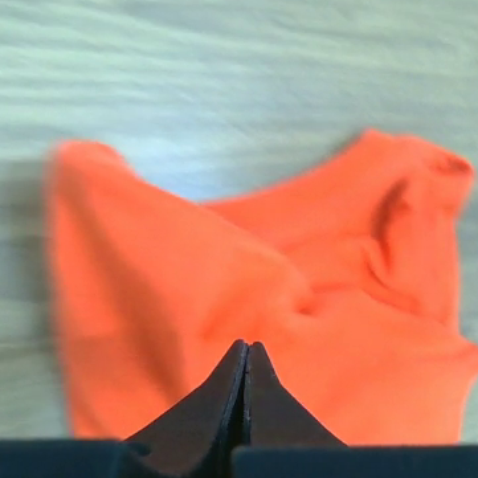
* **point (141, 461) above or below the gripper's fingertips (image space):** below
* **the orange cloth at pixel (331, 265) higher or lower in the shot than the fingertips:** higher
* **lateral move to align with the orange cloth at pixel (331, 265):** 37 mm right
